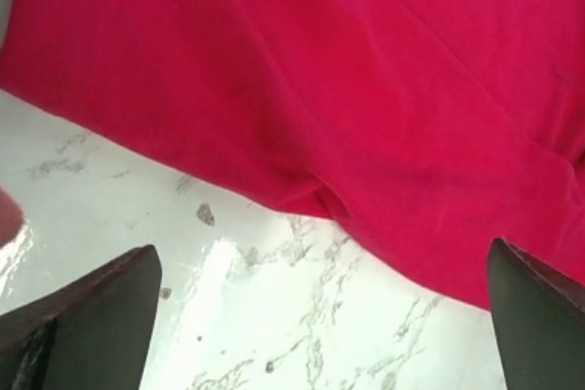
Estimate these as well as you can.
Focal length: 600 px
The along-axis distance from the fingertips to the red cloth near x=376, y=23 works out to 15.9 centimeters.
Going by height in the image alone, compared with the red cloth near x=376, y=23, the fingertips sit lower.
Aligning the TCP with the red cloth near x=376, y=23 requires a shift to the right.
